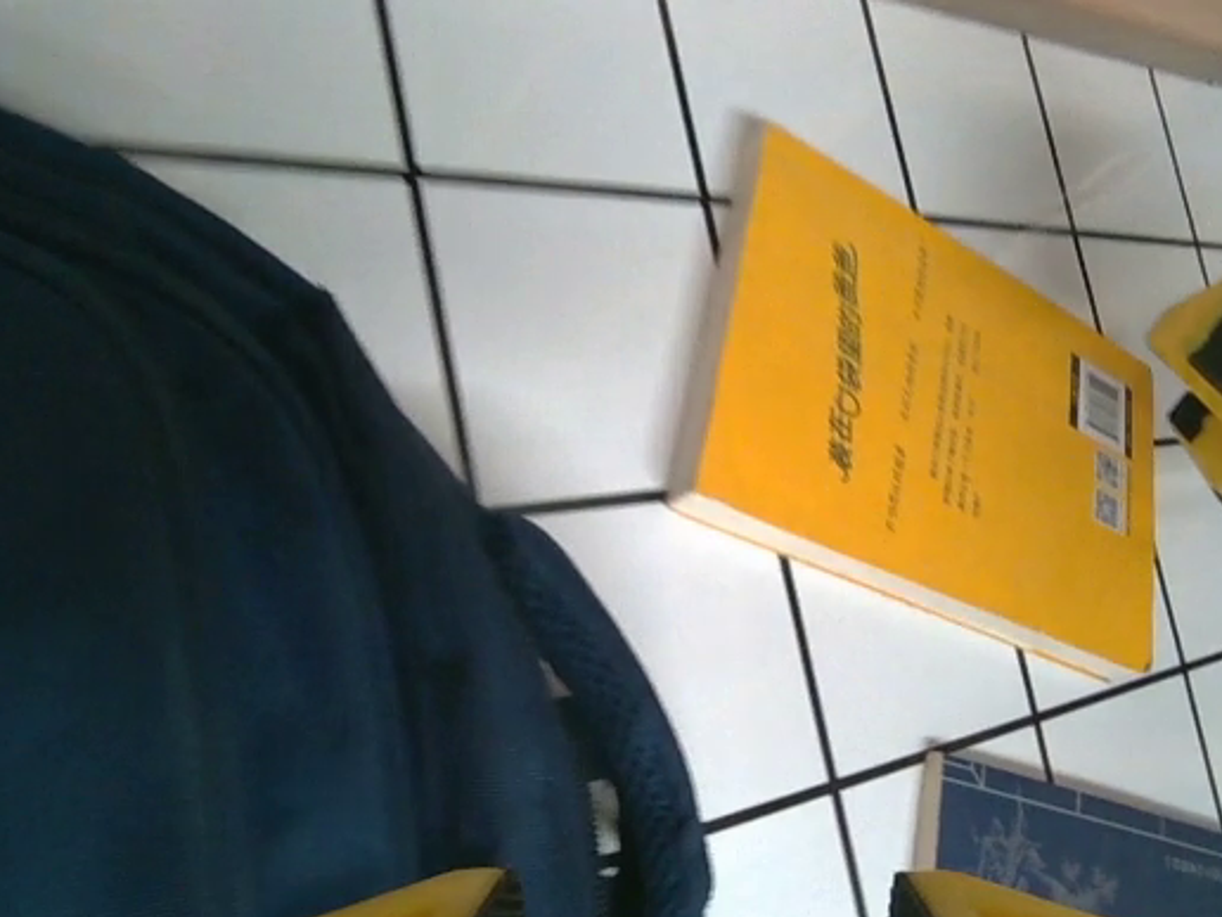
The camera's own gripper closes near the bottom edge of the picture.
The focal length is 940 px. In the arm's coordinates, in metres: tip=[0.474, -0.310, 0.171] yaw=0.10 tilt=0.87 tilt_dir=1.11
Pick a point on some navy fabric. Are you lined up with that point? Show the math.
Navy fabric: pixel (247, 704)
Spot straight below the gripper: (372, 854)
Gap right in the image ≈ -0.029 m
Gap up in the image ≈ 0.031 m
Image right, in the arm's axes = (cos(yaw), sin(yaw)) = (cos(0.10), sin(0.10)) = (0.995, 0.100)
Image up, in the arm's axes = (-sin(yaw), cos(yaw)) = (-0.100, 0.995)
Move = gap right × image right + gap up × image up = -0.029 × (0.995, 0.100) + 0.031 × (-0.100, 0.995) = (-0.032, 0.028) m
Goal = tip + move = (0.474, -0.310) + (-0.032, 0.028) = (0.442, -0.282) m
Length of the move = √((-0.032)² + 0.028²) = 0.043 m
Lined up (within 0.02 m)? 0.043 ≥ 0.02, so no
